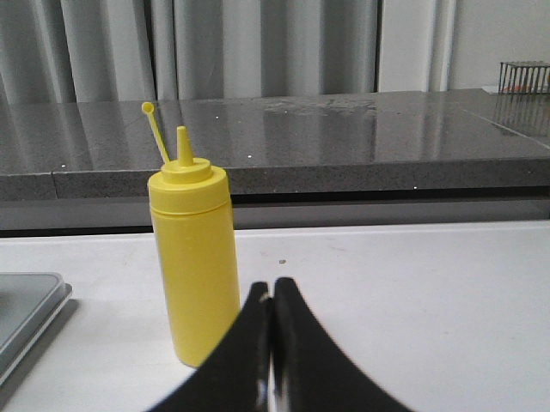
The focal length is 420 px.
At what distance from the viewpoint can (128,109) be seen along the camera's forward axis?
40.75 inches

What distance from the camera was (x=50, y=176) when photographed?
57.5 cm

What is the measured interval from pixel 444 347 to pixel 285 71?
0.952m

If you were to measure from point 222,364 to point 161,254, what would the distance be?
0.885ft

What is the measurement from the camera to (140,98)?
1157 millimetres

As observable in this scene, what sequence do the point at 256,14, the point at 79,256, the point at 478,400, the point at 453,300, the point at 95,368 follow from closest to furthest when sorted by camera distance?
the point at 478,400
the point at 95,368
the point at 453,300
the point at 79,256
the point at 256,14

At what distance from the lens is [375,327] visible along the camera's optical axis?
1.315 ft

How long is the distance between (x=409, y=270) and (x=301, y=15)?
0.849 m

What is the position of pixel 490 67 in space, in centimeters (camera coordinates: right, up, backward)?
(54.9, 32.5, -107.7)

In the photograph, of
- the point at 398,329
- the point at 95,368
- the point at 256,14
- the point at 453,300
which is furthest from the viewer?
the point at 256,14

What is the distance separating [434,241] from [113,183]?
435mm

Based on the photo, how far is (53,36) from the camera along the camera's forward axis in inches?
43.70

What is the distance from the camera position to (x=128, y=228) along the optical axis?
2.061 ft

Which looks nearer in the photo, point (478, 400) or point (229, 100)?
point (478, 400)

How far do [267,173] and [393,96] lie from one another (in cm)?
61.6

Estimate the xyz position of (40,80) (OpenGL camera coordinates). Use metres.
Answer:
(-0.637, 0.319, -1.175)

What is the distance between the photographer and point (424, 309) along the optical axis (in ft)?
1.388

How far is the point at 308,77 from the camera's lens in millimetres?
1161

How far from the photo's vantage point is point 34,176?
1.888 ft

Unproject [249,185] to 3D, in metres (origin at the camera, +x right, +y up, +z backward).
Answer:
(-0.031, 0.014, -0.575)

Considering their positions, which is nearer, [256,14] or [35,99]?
[256,14]

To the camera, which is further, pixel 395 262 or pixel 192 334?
pixel 395 262

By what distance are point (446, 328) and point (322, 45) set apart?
2.881 feet
